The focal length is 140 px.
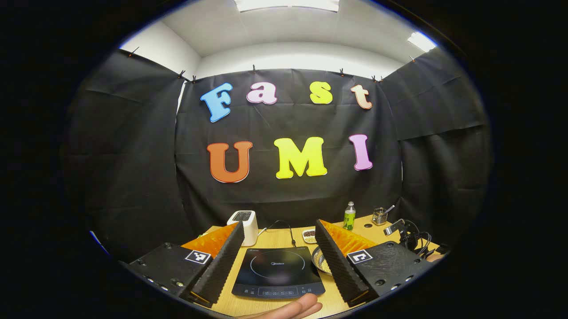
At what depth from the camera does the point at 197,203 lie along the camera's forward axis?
809 millimetres

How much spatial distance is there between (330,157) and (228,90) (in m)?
0.94

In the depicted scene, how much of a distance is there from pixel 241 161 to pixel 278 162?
0.24 meters

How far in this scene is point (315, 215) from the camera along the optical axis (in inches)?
34.64

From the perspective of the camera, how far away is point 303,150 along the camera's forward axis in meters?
0.93

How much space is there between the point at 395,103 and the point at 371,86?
0.31m

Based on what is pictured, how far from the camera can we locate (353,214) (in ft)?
2.05

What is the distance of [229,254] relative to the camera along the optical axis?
0.274ft

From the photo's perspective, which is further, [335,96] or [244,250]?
[335,96]

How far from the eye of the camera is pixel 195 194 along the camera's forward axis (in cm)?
82.0

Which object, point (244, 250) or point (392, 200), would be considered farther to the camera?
point (392, 200)

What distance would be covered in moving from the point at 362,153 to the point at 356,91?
25.37 inches

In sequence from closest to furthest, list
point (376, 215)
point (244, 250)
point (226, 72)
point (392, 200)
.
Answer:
point (244, 250) → point (376, 215) → point (392, 200) → point (226, 72)

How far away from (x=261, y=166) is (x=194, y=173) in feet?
1.55

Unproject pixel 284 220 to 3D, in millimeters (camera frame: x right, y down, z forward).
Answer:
(7, 439, 875)

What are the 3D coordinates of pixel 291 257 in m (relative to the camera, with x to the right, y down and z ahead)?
(0.032, 0.427, 0.444)

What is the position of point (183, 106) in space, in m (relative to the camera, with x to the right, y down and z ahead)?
(-0.788, -0.497, 0.830)

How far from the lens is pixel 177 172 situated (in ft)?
2.57

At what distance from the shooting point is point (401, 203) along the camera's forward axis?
2.502ft

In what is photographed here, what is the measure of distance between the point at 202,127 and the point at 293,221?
0.97 m

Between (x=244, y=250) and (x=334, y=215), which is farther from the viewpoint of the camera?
(x=334, y=215)

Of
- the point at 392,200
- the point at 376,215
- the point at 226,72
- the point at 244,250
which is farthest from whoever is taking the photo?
the point at 226,72

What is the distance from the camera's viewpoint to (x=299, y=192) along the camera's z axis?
0.90 metres
